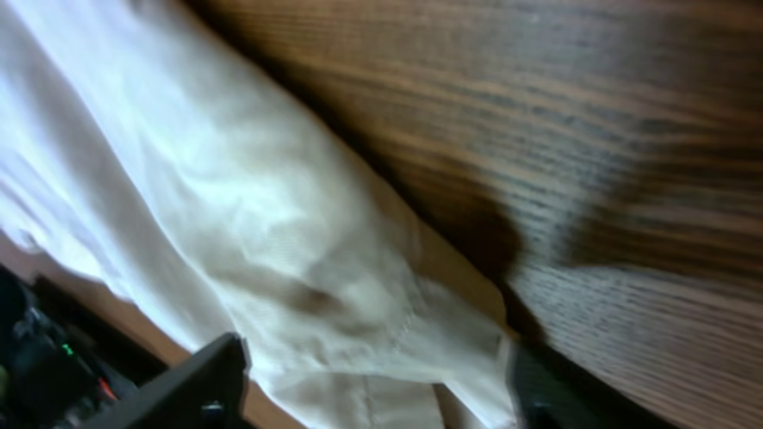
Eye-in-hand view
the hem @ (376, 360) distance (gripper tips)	23 millimeters
